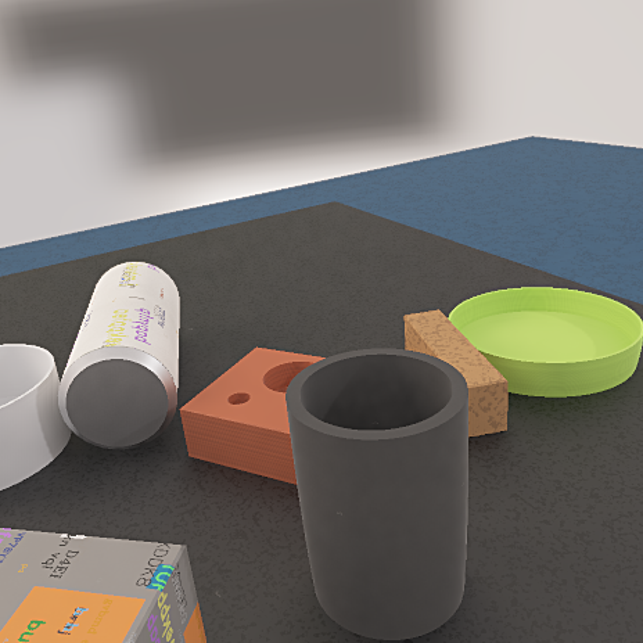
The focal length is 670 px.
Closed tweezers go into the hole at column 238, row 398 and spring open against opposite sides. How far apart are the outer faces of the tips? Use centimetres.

1.0cm

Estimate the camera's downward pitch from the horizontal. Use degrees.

24°

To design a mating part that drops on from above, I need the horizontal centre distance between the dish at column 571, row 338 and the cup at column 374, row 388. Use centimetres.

18.0cm

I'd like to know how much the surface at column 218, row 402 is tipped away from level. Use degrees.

0°

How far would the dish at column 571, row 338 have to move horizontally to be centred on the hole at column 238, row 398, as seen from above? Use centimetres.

16.6cm

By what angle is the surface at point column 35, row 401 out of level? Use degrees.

90°

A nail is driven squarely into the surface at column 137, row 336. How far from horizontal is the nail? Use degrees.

62°

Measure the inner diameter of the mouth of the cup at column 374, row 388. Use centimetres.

4.4cm

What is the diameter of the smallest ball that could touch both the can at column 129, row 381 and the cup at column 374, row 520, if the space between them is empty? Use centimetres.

10.0cm

